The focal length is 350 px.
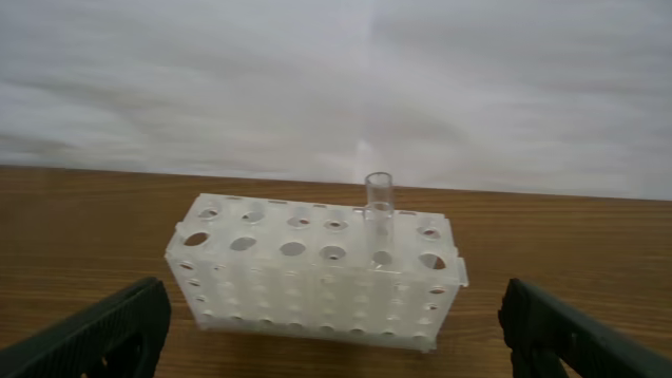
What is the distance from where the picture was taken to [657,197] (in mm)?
405

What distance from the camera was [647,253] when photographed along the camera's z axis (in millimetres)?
344

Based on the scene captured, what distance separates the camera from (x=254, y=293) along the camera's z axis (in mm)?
235

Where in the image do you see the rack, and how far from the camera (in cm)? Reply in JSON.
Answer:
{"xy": [319, 279], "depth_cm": 21.8}

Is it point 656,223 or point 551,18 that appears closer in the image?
point 551,18

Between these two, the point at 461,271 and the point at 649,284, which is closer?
the point at 461,271

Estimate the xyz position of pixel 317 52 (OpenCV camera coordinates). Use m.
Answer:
(-0.017, -0.124, 0.313)

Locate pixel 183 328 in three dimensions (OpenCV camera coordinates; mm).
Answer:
(-120, 110, 269)

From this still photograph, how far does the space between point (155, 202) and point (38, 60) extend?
0.558 ft

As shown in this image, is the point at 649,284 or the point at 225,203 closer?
the point at 225,203

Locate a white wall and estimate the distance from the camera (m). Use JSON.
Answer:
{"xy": [336, 84], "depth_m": 0.332}

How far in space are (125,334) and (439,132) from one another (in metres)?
0.336

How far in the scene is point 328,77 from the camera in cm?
32.8

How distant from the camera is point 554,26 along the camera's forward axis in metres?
0.291

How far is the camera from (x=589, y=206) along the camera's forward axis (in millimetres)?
395

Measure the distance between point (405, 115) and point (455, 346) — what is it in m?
0.215

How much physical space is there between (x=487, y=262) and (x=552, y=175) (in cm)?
14.6

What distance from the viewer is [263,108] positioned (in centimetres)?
35.2

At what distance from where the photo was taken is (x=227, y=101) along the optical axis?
0.349 meters
